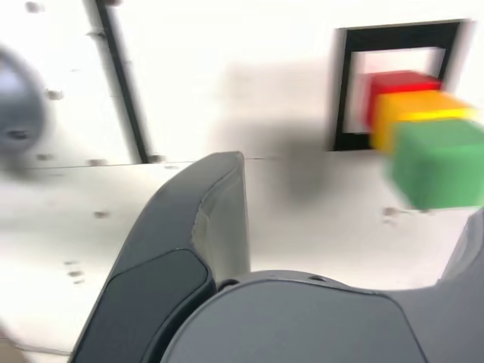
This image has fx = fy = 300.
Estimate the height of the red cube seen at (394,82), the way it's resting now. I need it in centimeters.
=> 4.3
